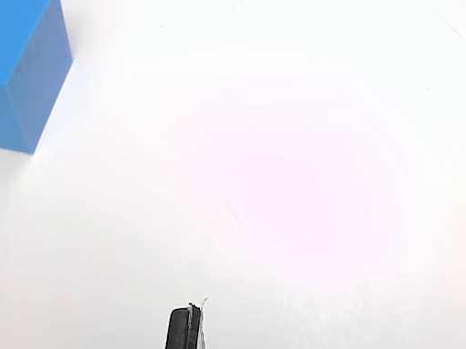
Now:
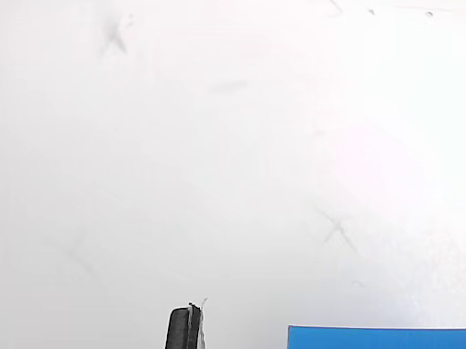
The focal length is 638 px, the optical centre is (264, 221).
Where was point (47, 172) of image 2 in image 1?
out of view
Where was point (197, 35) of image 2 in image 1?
out of view
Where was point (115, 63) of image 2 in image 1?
out of view
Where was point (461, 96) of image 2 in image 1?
out of view
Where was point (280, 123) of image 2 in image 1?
out of view
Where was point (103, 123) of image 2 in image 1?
out of view
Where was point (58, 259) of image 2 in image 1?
out of view
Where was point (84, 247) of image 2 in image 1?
out of view
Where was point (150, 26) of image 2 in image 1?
out of view
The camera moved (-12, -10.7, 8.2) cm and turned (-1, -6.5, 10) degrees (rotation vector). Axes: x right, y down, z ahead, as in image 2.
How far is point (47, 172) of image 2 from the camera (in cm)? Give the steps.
Same point in image 1: out of view, so can't triangulate
Depth ≈ 24.5 cm
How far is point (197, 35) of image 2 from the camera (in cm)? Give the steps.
Same point in image 1: out of view, so can't triangulate
Depth ≈ 26.5 cm
